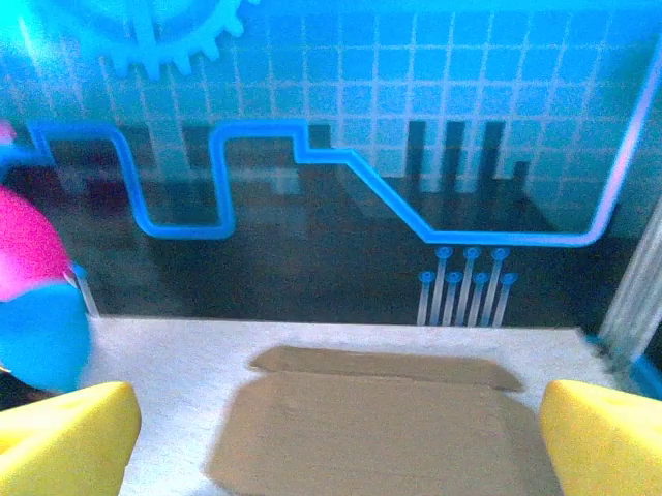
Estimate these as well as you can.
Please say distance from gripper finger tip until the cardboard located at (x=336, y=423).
39 centimetres

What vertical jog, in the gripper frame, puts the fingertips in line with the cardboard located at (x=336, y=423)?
down by 30 centimetres

